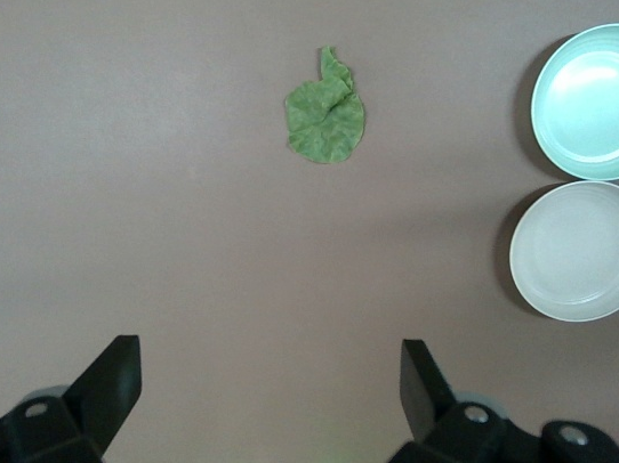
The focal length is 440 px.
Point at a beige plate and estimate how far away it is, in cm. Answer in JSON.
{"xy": [585, 251], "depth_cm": 60.9}
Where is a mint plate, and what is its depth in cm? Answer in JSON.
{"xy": [599, 102], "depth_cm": 57.9}
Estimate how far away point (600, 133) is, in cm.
58.4
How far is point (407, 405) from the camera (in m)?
0.141
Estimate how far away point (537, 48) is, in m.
0.577
